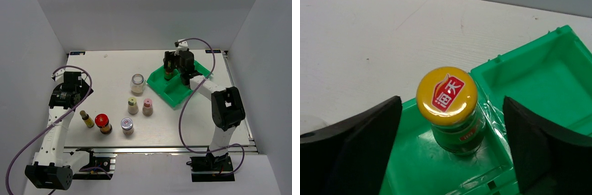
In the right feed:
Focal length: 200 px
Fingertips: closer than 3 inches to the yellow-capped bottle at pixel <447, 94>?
yes
